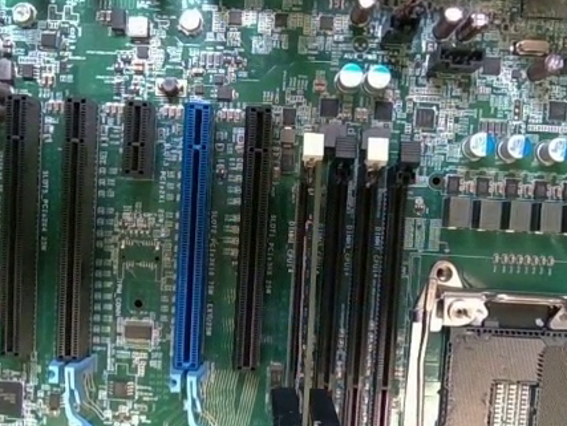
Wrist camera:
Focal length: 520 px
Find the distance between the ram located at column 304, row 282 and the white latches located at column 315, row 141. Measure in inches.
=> Roughly 1.9in
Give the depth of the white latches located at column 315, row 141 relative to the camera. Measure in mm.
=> Roughly 168mm
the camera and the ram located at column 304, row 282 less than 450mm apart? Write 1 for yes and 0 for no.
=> 1
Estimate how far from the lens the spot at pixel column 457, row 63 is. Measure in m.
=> Roughly 0.184m
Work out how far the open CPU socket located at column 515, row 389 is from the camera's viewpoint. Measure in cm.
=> Roughly 18.4cm
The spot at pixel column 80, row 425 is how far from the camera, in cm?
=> Roughly 16.4cm
